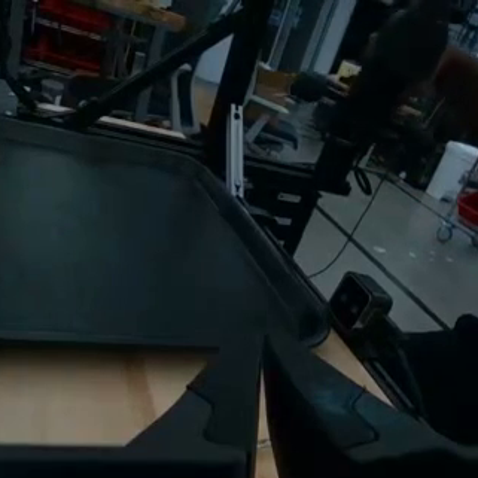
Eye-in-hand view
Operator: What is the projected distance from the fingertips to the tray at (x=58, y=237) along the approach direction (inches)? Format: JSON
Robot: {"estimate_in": 13.0}
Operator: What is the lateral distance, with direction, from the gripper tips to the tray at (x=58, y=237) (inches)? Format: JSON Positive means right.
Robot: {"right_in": -6.4}
